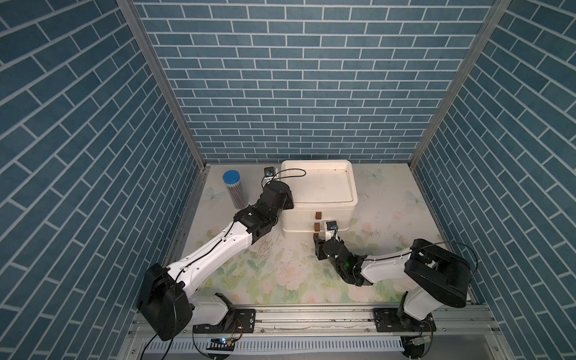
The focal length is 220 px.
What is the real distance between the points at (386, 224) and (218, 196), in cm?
81.1
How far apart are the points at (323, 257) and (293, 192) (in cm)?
26.5
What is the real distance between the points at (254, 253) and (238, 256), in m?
0.064
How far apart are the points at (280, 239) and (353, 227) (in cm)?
33.0
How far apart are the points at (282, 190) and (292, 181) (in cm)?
25.8
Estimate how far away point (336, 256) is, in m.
0.665
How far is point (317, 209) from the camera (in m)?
0.766
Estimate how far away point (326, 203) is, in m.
0.764
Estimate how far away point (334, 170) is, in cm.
88.2
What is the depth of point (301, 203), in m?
0.769
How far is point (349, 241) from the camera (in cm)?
94.1
